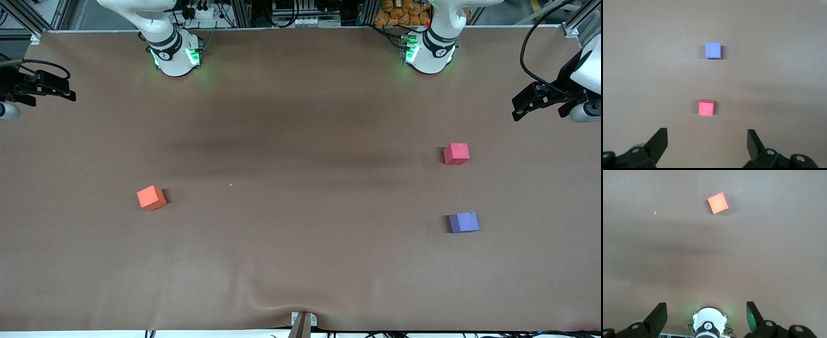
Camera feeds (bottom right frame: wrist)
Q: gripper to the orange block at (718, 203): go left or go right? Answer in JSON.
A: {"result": "right"}
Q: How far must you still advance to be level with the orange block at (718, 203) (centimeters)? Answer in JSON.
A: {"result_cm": 37.0}
